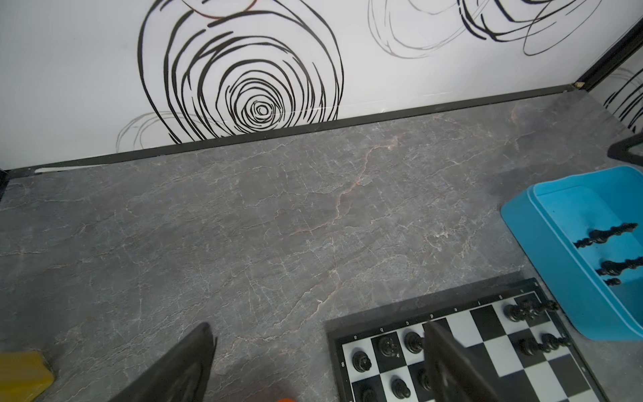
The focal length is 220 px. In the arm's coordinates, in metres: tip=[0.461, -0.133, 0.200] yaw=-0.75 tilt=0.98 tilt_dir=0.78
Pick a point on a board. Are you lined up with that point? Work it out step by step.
Board: pixel (550, 377)
Where the gripper would land if it went straight down: (307, 339)
Error right in the picture ≈ 0.264 m
Error up in the picture ≈ -0.036 m
Picture right, in the arm's axes = (cos(yaw), sin(yaw)) = (cos(-0.75), sin(-0.75)) = (0.732, -0.682)
Picture up, in the arm's axes = (-sin(yaw), cos(yaw)) = (0.682, 0.732)
Move = error right × picture right + error up × picture up = 0.264 × (0.732, -0.682) + (-0.036) × (0.682, 0.732) = (0.169, -0.206) m
Goal = tip + move = (0.461, -0.133) + (0.169, -0.206) = (0.630, -0.339) m
Distance to move = √(0.169² + (-0.206)²) = 0.266 m
Lined up (within 0.02 m)? 0.266 ≥ 0.02, so no
